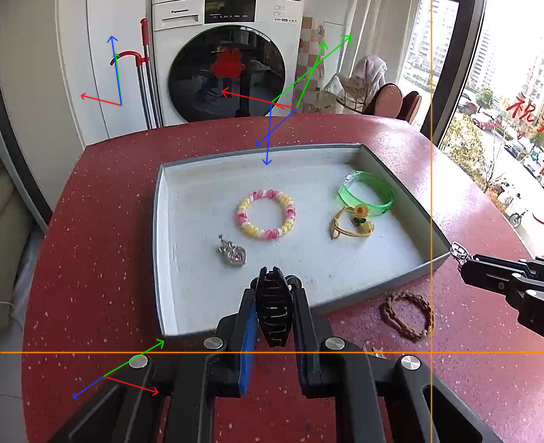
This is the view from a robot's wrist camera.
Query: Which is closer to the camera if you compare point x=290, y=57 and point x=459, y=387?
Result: Point x=459, y=387 is the nearer one.
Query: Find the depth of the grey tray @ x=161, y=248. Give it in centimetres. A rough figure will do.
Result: About 21cm.
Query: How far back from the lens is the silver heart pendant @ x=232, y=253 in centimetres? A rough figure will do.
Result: About 23cm from the camera.
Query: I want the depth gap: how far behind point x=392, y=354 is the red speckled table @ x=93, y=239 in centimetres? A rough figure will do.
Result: Something like 6cm.
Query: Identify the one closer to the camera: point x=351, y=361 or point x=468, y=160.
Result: Pretty sure it's point x=351, y=361.
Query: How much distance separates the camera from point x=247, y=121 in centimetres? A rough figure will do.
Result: 45cm, roughly.
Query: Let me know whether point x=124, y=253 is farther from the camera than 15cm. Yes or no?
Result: yes
